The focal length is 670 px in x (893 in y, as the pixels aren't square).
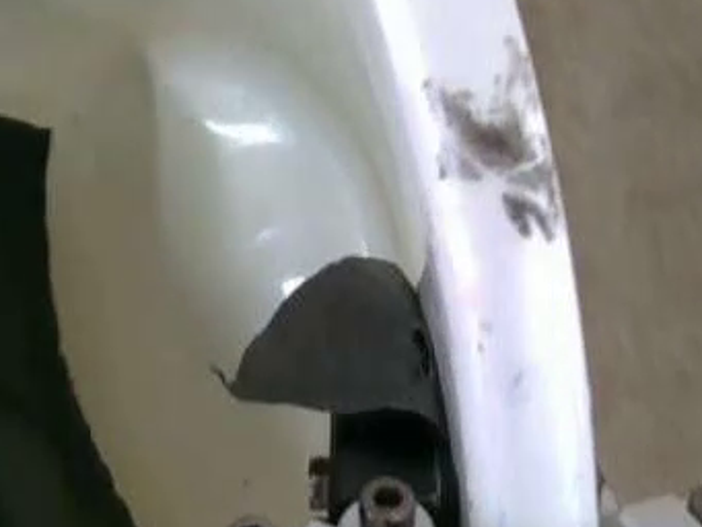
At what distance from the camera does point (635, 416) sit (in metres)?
0.362

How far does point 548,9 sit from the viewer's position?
38.3cm

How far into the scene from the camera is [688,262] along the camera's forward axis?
363 mm

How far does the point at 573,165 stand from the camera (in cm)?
37.7

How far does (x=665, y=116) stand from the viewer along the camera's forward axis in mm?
370

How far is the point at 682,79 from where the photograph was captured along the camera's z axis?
1.211 feet

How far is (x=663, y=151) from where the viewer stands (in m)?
0.369

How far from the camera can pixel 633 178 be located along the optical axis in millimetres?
371

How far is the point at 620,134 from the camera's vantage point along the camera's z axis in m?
0.373
